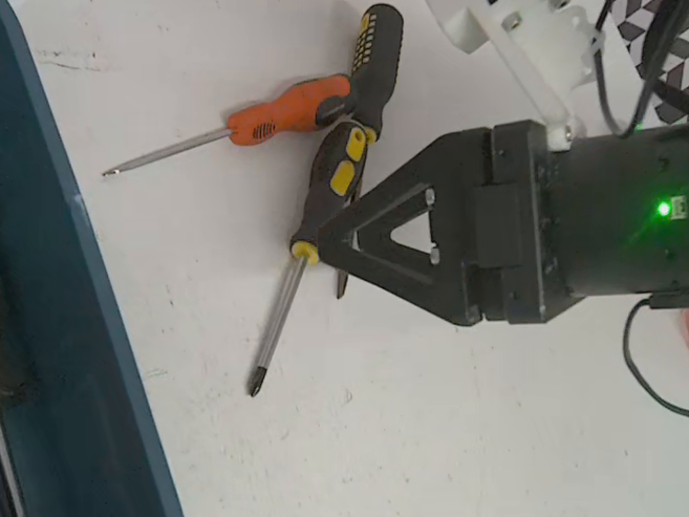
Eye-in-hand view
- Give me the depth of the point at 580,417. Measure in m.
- Estimated at 0.462 m.
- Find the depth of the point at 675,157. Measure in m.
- About 0.237 m from the camera.
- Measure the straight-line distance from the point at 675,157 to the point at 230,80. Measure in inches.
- Just about 9.0 in.
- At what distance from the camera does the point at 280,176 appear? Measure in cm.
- Close to 37.4 cm.
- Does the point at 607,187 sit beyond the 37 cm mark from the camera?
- No
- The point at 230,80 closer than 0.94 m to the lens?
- Yes
